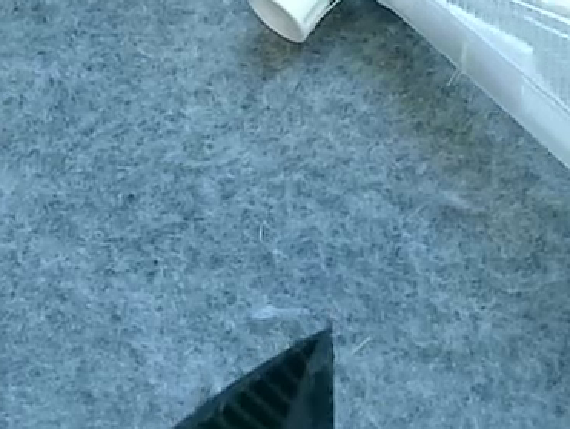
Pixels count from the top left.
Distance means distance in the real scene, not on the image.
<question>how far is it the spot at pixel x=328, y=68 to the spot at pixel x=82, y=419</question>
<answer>4.6 inches</answer>
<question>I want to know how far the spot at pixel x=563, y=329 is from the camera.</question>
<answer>6.8 inches</answer>
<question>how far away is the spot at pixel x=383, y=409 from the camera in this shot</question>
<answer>6.8 inches</answer>
